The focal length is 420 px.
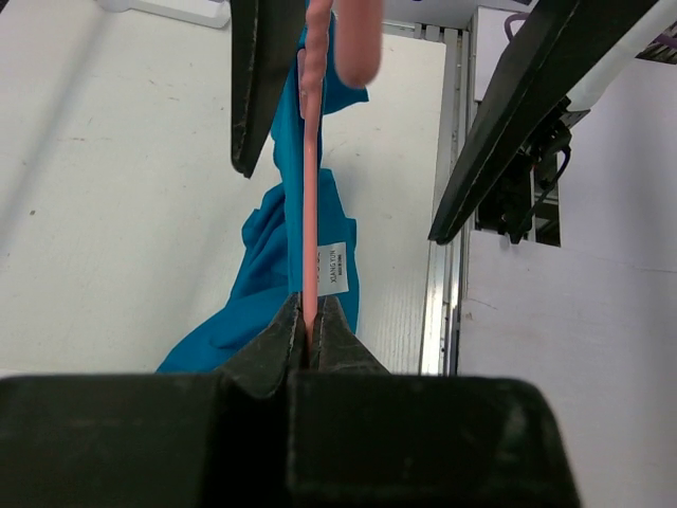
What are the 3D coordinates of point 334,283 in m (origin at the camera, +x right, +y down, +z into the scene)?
(0.002, 0.011, 0.184)

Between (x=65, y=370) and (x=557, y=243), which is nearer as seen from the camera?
(x=65, y=370)

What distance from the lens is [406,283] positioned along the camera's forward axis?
495 millimetres

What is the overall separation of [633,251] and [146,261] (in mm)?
611

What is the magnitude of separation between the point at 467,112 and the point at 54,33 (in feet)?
2.012

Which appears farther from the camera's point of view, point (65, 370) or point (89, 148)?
point (89, 148)

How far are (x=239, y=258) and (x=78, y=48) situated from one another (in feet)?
1.345

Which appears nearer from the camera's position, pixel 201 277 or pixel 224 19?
pixel 201 277

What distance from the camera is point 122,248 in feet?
1.604

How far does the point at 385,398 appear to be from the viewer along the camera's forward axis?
0.034 metres

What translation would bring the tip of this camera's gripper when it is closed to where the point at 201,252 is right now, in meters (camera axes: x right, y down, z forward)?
(-0.148, -0.023, 0.344)

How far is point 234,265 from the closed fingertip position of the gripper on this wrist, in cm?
35.8

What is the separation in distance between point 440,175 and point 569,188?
0.180m

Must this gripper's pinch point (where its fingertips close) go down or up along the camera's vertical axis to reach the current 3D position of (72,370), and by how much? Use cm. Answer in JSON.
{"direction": "down", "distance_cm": 10.3}

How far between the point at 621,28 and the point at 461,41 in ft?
2.188

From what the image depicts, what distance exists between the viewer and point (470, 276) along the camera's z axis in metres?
0.500

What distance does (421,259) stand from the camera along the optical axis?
50.7 cm

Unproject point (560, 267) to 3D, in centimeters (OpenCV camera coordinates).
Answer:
(28.7, 1.2, 51.6)

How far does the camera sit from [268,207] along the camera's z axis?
0.485m

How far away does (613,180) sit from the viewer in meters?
0.571

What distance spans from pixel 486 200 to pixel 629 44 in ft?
0.714

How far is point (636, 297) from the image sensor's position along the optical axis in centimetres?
51.0

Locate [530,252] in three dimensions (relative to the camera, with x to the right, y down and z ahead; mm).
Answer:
(251, -7, 519)

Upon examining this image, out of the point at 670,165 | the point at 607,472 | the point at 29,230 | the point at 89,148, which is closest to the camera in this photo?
the point at 607,472

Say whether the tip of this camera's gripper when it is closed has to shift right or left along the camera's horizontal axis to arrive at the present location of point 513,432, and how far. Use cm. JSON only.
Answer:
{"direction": "right", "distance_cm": 1.9}

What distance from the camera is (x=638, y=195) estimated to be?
1.853ft

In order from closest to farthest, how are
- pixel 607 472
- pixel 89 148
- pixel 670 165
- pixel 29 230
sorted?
pixel 607 472 → pixel 29 230 → pixel 89 148 → pixel 670 165
